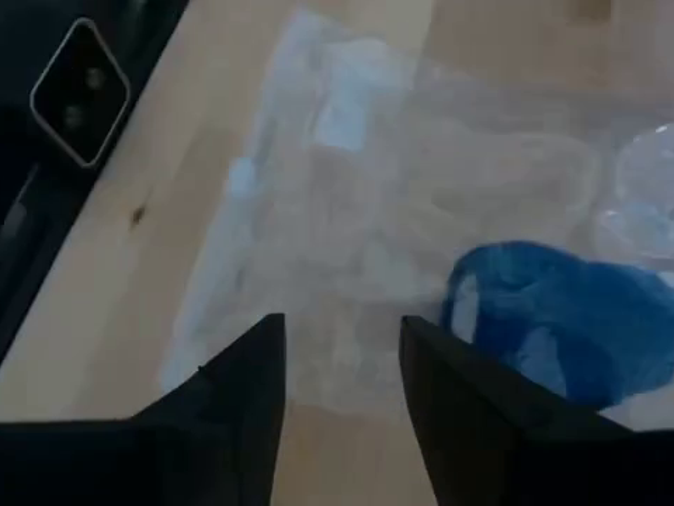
Q1. What's the camera's distance to pixel [660, 390]?
A1. 7.1 inches

Q2. What's the camera's distance to pixel [59, 183]?
A2. 7.1 inches

Q3. What's the camera's distance to pixel [409, 208]?
A3. 7.7 inches

Q4. What's the camera's distance to pixel [282, 58]?
A4. 8.5 inches

Q5. What's the camera's distance to pixel [396, 37]?
A5. 8.9 inches

